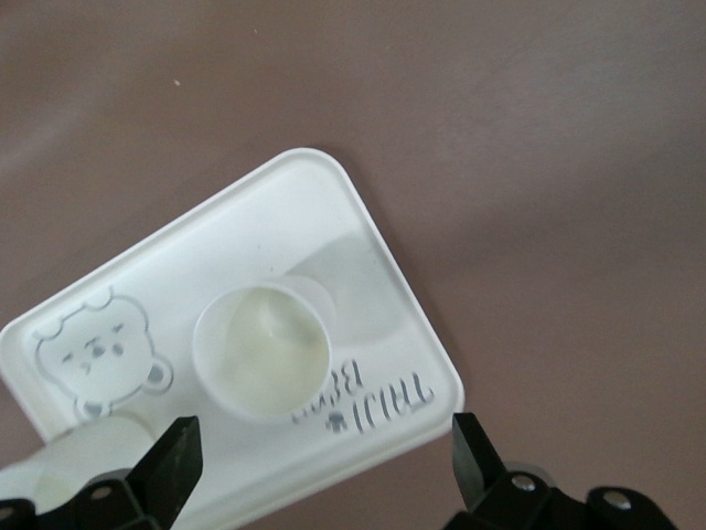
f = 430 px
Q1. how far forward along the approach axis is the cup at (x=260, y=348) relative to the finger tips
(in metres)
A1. roughly 0.131 metres

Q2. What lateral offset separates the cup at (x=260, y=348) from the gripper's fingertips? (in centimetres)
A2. 5.3 centimetres to the left

